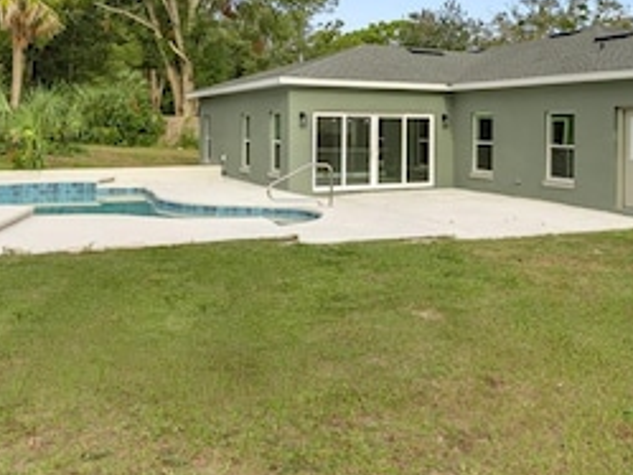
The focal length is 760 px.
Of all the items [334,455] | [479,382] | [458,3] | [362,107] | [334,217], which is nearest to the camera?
[334,455]

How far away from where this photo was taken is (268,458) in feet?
11.6

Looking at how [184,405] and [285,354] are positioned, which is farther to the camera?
[285,354]

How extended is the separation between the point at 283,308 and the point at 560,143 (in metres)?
9.34

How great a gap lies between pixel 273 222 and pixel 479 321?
6.70m

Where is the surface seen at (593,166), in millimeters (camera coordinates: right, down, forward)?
(4906, -1261, 12958)

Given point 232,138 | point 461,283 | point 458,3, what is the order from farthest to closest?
point 458,3 > point 232,138 > point 461,283

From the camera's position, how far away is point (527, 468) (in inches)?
134

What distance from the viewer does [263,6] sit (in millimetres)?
34421

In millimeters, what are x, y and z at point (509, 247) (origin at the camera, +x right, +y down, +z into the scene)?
(2351, 104, 9076)

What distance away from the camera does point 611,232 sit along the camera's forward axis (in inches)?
411

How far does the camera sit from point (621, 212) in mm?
12426

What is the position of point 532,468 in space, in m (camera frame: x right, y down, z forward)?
(0.95, 0.99, 3.39)

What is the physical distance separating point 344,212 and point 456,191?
4.16m

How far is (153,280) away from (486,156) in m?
10.3

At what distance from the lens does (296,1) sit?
34199 millimetres

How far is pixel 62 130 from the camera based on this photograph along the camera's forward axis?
24.2 m

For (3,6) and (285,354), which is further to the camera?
(3,6)

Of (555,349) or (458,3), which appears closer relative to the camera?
(555,349)

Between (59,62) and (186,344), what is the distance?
29.3 m

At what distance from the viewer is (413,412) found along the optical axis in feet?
13.3

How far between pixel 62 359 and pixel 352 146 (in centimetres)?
1192

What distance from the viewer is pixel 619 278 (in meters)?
7.29
